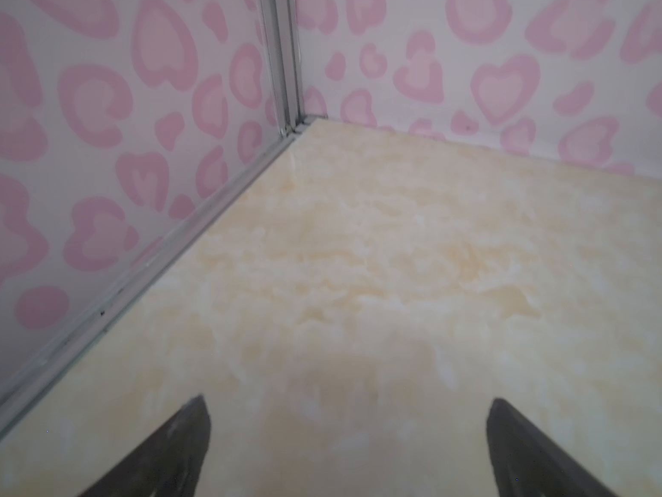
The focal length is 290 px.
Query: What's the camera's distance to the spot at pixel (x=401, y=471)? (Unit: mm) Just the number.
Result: 146
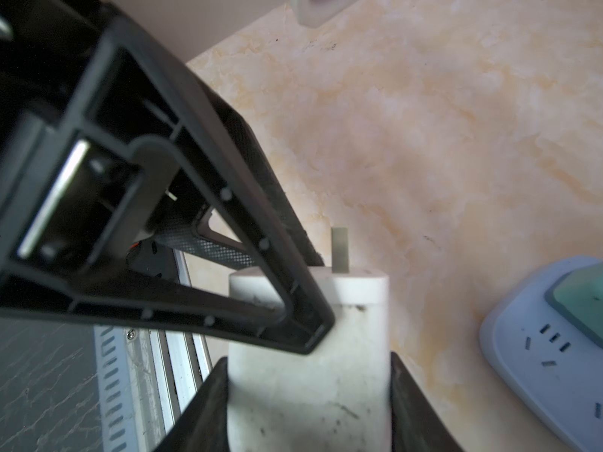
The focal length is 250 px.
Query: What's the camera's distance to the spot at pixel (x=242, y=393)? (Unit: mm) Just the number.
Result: 74
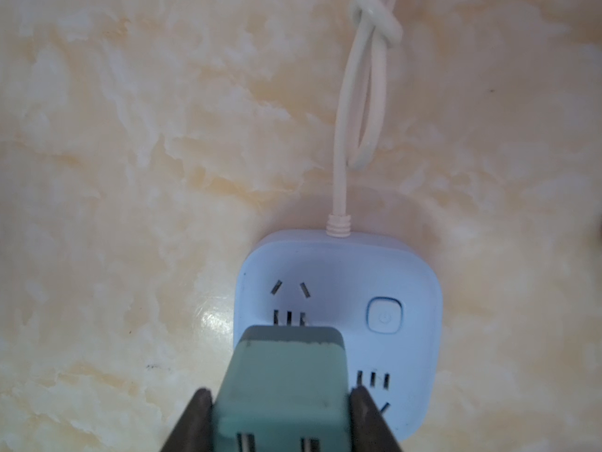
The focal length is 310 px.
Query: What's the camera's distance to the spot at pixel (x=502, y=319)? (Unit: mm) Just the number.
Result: 177
